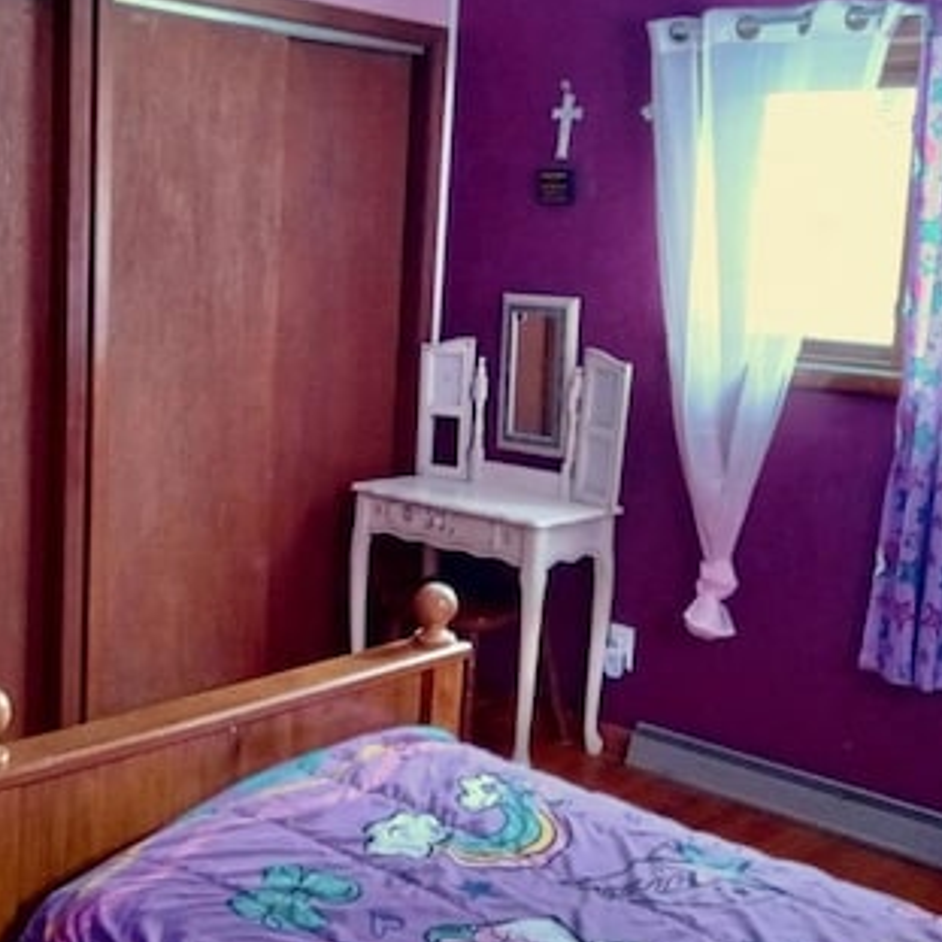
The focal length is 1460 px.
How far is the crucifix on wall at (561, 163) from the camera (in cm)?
387.5
